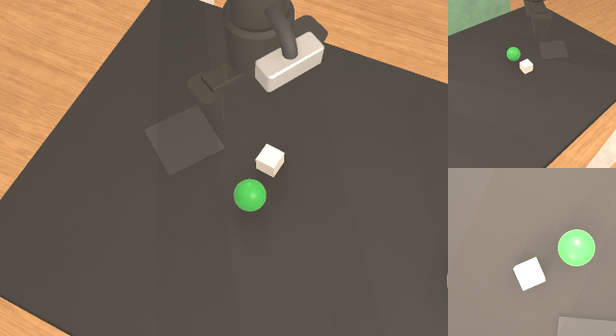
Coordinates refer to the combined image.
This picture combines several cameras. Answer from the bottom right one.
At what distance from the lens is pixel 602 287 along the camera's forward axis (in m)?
0.245

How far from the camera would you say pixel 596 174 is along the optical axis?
236 millimetres

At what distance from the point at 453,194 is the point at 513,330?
0.176 m

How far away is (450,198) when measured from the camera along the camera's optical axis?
9.61 inches

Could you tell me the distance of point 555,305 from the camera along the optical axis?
24.8cm

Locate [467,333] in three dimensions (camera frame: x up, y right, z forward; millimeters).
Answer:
(-99, -78, 255)

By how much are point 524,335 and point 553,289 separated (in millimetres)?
66

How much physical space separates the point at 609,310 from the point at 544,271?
3.62 inches

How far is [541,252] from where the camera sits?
24.5 centimetres

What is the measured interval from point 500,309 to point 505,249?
72mm

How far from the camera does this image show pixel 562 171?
0.778ft

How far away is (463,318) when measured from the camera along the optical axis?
0.832ft

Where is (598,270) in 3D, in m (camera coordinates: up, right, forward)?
(-0.022, 0.079, 0.244)

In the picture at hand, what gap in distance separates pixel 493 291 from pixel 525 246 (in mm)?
66

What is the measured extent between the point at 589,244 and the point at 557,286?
0.227 ft

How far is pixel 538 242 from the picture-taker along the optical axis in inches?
9.60

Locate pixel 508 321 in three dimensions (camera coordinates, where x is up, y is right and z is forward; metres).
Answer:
(-0.084, -0.028, 0.252)

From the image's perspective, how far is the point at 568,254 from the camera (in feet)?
0.681
